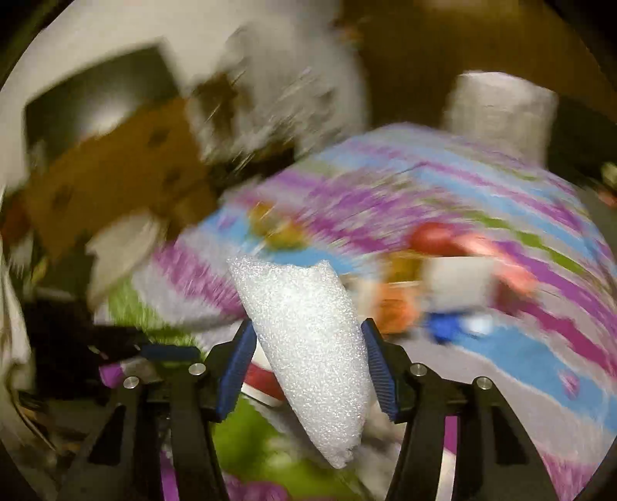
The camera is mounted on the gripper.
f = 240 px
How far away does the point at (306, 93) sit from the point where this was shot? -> The z-distance from the camera to the point at (306, 93) is 1162 millimetres.
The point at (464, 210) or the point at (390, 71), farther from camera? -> Measured from the camera, the farther of the point at (464, 210) and the point at (390, 71) is the point at (390, 71).
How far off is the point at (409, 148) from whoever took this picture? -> Relative to the camera, the point at (409, 148) sits at a depth of 650 millimetres.
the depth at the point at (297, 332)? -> Looking through the camera, the point at (297, 332) is about 119 millimetres away.
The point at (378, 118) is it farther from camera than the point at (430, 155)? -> Yes.
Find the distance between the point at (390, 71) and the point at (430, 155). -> distance from the point at (390, 71) to the point at (430, 155) is roughly 1982 millimetres
